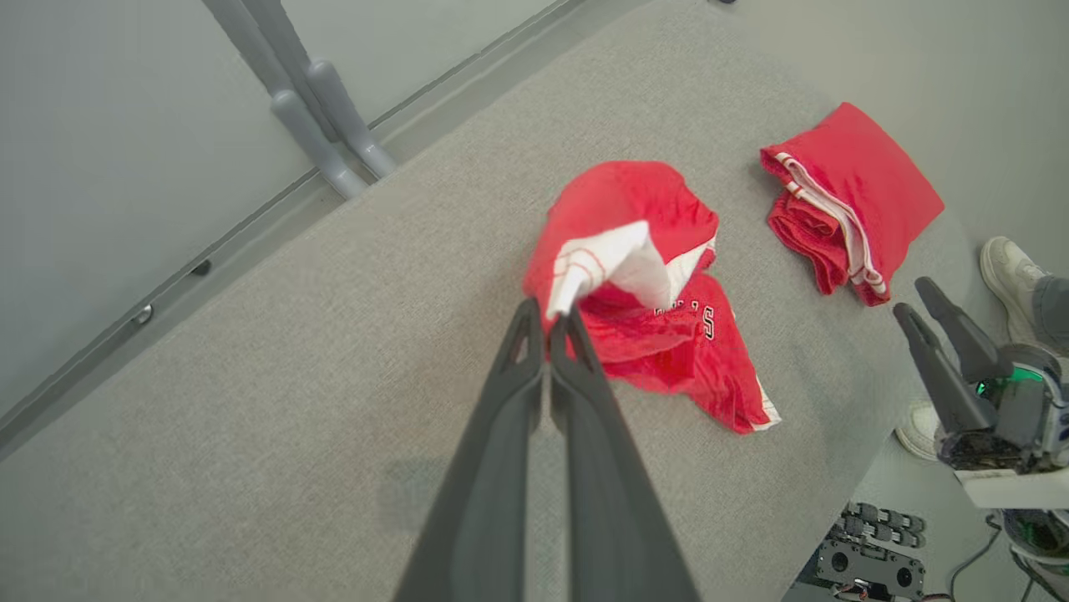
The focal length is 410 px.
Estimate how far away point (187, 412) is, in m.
0.284
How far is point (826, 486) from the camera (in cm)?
33.4
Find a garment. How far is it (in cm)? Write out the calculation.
Location: (858, 203)
Edge pixels: (796, 136), (898, 267)
Span in pixels = sqrt((898 - 796)^2 + (267 - 136)^2) = 166 px
Actual span: about 15.1 cm
Distance = focal length * actual span / span in pixels = 410 * 15.1 / 166 = 37.3 cm
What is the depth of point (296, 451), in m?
0.284
